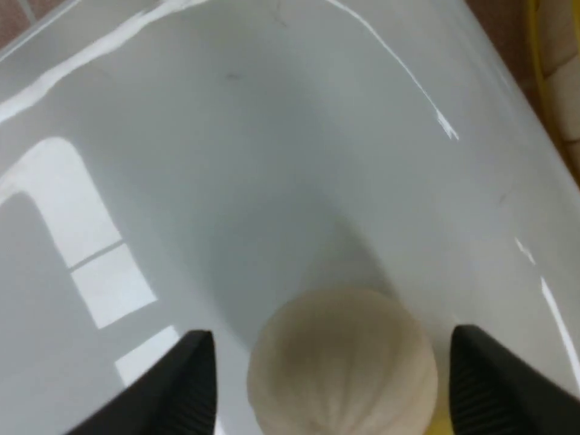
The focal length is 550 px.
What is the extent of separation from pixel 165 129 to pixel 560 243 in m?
0.129

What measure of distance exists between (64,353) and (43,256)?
3.7cm

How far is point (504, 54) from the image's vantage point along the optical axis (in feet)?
0.534

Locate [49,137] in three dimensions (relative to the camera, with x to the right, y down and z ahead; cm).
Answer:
(-8.6, -2.8, 19.9)

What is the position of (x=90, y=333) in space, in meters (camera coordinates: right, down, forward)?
(-0.073, 0.043, 0.204)

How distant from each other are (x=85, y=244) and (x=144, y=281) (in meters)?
0.026

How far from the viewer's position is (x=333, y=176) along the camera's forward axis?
174mm

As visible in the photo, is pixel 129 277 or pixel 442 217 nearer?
pixel 442 217

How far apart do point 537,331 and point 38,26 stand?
185mm

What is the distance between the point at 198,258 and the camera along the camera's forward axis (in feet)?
0.625

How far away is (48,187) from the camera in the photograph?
0.202 meters

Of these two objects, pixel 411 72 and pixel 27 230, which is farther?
pixel 27 230

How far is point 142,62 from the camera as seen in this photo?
7.35 inches

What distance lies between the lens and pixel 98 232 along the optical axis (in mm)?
200

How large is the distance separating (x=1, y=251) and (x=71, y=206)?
0.116 feet

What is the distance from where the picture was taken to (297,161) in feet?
0.581

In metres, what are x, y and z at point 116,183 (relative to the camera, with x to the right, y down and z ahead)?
(-0.061, -0.012, 0.196)

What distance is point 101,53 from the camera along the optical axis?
189 mm

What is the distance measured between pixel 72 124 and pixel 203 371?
0.124 meters

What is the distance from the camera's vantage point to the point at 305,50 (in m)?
0.170

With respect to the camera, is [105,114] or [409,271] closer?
[409,271]
